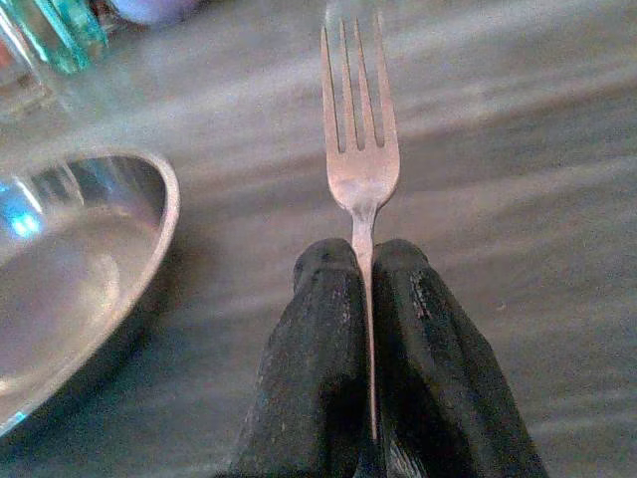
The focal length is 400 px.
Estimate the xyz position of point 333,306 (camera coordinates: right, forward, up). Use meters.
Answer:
(0.003, 0.069, -0.012)

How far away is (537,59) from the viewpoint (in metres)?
0.211

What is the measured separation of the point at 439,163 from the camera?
172 millimetres

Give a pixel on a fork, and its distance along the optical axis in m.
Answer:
[358, 151], 0.127 m

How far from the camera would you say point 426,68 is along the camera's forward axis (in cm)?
23.6

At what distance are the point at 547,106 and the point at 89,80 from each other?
16.30 inches

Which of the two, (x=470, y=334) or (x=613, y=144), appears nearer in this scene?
(x=470, y=334)

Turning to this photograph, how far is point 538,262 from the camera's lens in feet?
0.414

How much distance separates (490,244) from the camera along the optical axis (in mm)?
136

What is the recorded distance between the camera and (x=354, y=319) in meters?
0.068

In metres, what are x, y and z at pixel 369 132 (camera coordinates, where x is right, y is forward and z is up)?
(0.017, 0.132, 0.033)

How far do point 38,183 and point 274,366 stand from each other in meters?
0.190

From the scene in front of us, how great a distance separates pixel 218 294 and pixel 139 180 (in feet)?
0.229

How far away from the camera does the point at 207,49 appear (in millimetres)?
375

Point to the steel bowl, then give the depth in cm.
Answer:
(70, 259), 18.0 cm

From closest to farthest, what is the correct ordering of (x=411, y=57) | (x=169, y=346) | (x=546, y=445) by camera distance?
(x=546, y=445), (x=169, y=346), (x=411, y=57)

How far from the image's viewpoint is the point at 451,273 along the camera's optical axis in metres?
0.131

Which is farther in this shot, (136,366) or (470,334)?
(136,366)

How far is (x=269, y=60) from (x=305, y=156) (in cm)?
14.9
